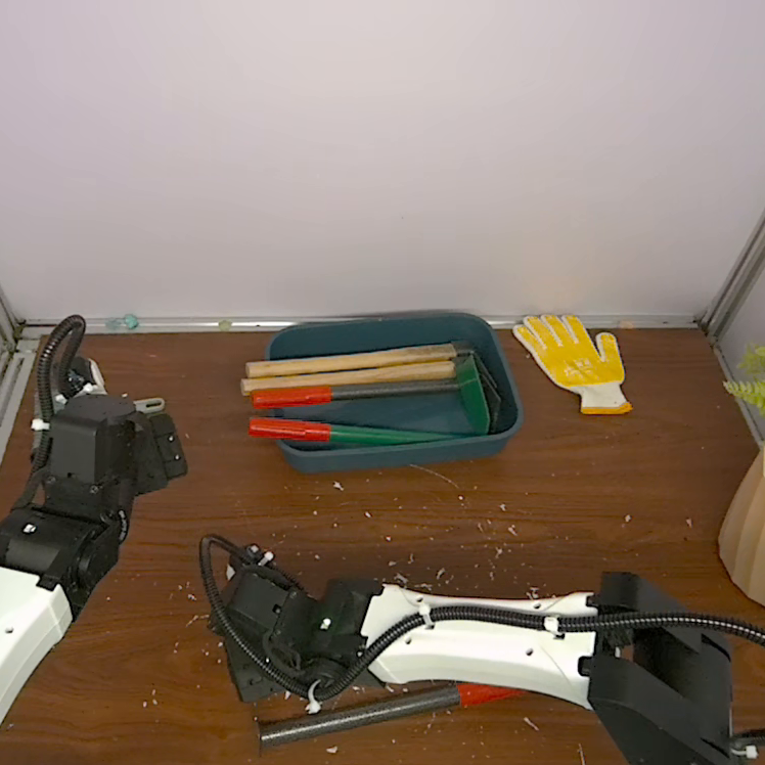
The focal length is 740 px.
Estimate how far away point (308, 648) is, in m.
0.592
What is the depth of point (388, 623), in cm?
57.2
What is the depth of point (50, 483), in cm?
58.8
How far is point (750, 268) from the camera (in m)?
1.138
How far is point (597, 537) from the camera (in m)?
0.984
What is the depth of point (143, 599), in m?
0.939
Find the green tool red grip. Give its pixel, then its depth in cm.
(475, 407), 105.3 cm
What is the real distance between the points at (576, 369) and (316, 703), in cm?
77.2
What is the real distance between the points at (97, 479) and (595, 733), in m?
0.625
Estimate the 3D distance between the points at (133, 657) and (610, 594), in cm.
60.0
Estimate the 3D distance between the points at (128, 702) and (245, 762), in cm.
15.5
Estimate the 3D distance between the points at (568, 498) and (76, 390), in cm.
67.4
